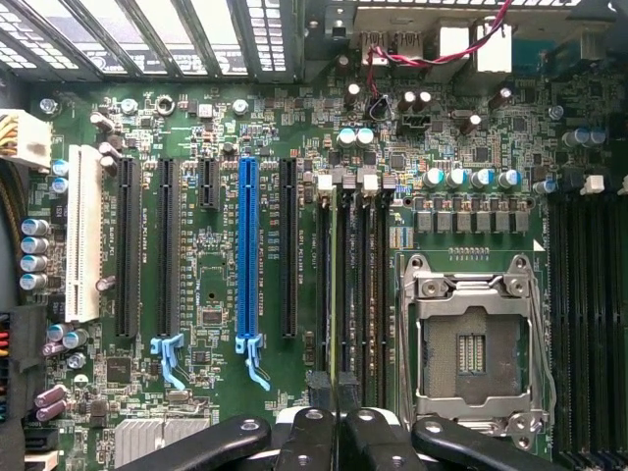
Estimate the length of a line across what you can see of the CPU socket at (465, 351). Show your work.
Actual size ~ 7.9 cm
Edges: (400, 351), (545, 352)
Size in pixels = sqrt((545 - 400)**2 + (352 - 351)**2) = 145 px
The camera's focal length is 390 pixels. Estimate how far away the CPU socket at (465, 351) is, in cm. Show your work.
Distance from the camera = focal length * actual size / size in pixels = 390 * 7.9 / 145 = 21.2 cm
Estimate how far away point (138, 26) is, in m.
0.157
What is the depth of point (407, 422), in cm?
20.1
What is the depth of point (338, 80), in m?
0.211
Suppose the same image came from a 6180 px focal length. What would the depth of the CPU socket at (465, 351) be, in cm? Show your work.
Distance from the camera = focal length * actual size / size in pixels = 6180 * 7.9 / 145 = 336.7 cm
